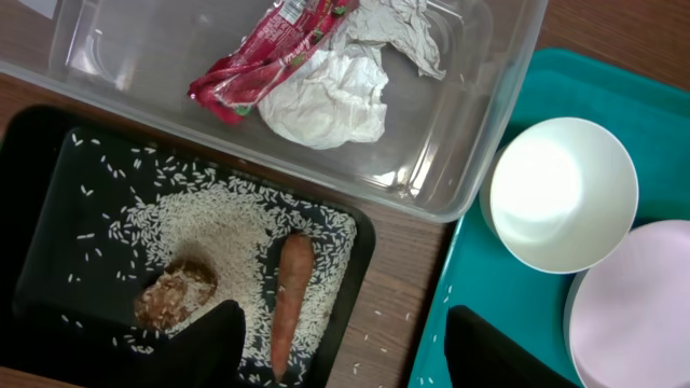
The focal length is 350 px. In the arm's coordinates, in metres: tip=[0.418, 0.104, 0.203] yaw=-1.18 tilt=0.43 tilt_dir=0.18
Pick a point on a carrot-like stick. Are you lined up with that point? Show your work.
Carrot-like stick: pixel (298, 251)
Where the gripper would land: (322, 226)
Error right in the picture ≈ -0.020 m
Error up in the picture ≈ -0.017 m
Picture right, in the arm's axes = (cos(yaw), sin(yaw)) = (cos(-1.18), sin(-1.18)) = (0.381, -0.925)
Picture up, in the arm's axes = (-sin(yaw), cos(yaw)) = (0.925, 0.381)
Move = error right × picture right + error up × picture up = -0.020 × (0.381, -0.925) + (-0.017) × (0.925, 0.381) = (-0.023, 0.012) m
Goal = tip + move = (0.418, 0.104) + (-0.023, 0.012) = (0.395, 0.116) m
Distance to move = √((-0.023)² + 0.012²) = 0.026 m
Lined up (within 0.02 m)? 0.026 ≥ 0.02, so no
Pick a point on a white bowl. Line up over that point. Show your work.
White bowl: pixel (562, 189)
Where the gripper would land: (322, 226)
Error right in the picture ≈ 0.213 m
Error up in the picture ≈ 0.033 m
Picture right, in the arm's axes = (cos(yaw), sin(yaw)) = (cos(-1.18), sin(-1.18)) = (0.381, -0.925)
Picture up, in the arm's axes = (-sin(yaw), cos(yaw)) = (0.925, 0.381)
Move = error right × picture right + error up × picture up = 0.213 × (0.381, -0.925) + 0.033 × (0.925, 0.381) = (0.112, -0.184) m
Goal = tip + move = (0.418, 0.104) + (0.112, -0.184) = (0.530, -0.080) m
Distance to move = √(0.112² + (-0.184)²) = 0.215 m
Already lined up (within 0.02 m)? 0.215 ≥ 0.02, so no
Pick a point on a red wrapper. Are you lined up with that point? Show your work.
Red wrapper: pixel (298, 23)
Where the gripper would land: (322, 226)
Error right in the picture ≈ -0.021 m
Error up in the picture ≈ 0.157 m
Picture right, in the arm's axes = (cos(yaw), sin(yaw)) = (cos(-1.18), sin(-1.18)) = (0.381, -0.925)
Picture up, in the arm's axes = (-sin(yaw), cos(yaw)) = (0.925, 0.381)
Move = error right × picture right + error up × picture up = -0.021 × (0.381, -0.925) + 0.157 × (0.925, 0.381) = (0.137, 0.079) m
Goal = tip + move = (0.418, 0.104) + (0.137, 0.079) = (0.555, 0.183) m
Distance to move = √(0.137² + 0.079²) = 0.158 m
Lined up (within 0.02 m)? 0.158 ≥ 0.02, so no
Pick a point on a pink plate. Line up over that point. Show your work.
Pink plate: pixel (629, 330)
Where the gripper would land: (322, 226)
Error right in the picture ≈ 0.287 m
Error up in the picture ≈ -0.099 m
Picture right, in the arm's axes = (cos(yaw), sin(yaw)) = (cos(-1.18), sin(-1.18)) = (0.381, -0.925)
Picture up, in the arm's axes = (-sin(yaw), cos(yaw)) = (0.925, 0.381)
Move = error right × picture right + error up × picture up = 0.287 × (0.381, -0.925) + (-0.099) × (0.925, 0.381) = (0.018, -0.303) m
Goal = tip + move = (0.418, 0.104) + (0.018, -0.303) = (0.436, -0.199) m
Distance to move = √(0.018² + (-0.303)²) = 0.304 m
Already lined up (within 0.02 m)? 0.304 ≥ 0.02, so no
